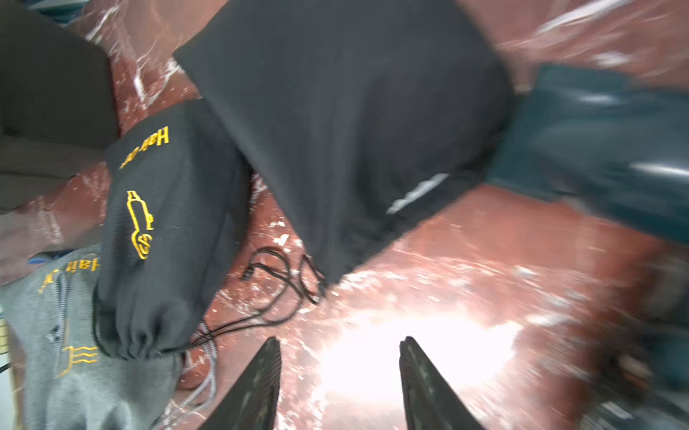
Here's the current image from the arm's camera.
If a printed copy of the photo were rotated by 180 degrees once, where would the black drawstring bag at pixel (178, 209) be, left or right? right
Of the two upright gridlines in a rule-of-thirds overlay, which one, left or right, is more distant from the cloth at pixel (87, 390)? right
